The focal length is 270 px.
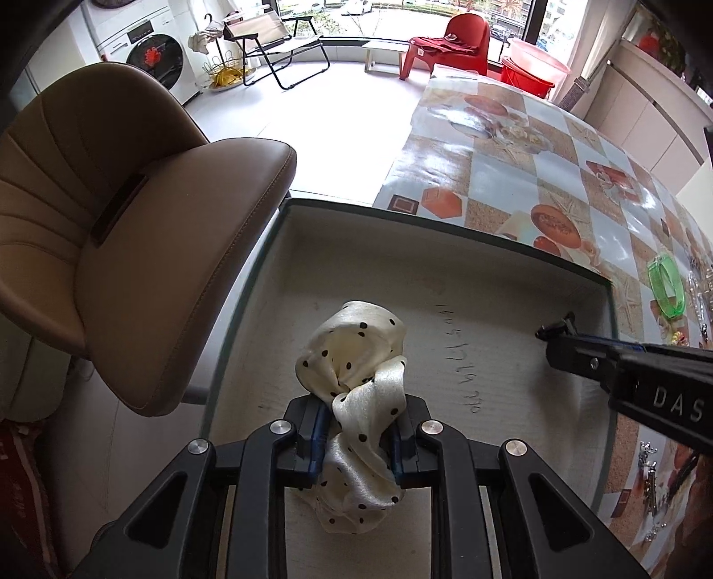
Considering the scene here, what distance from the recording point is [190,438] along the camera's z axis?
629 mm

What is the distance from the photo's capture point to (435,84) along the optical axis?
0.827 feet

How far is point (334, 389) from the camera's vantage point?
93 mm

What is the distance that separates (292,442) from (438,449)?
0.045m

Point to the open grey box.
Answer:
[445, 222]

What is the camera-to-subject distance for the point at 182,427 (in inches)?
25.18

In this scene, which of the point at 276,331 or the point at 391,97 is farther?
the point at 391,97

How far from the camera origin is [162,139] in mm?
370

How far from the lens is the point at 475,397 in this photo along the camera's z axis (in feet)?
0.429

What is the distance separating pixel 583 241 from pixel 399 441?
0.733 ft

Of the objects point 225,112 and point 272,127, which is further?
point 225,112

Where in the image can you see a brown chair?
(133, 222)

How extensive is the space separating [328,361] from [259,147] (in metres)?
0.443

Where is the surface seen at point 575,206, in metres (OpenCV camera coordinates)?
(0.201, -0.091, 0.186)

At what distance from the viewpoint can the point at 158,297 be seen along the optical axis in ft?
0.958

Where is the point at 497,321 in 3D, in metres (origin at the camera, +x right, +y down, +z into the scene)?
(0.080, 0.010, 0.145)

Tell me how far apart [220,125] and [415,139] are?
1.492 metres

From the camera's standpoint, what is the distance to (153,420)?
639 millimetres

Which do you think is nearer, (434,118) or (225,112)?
(434,118)
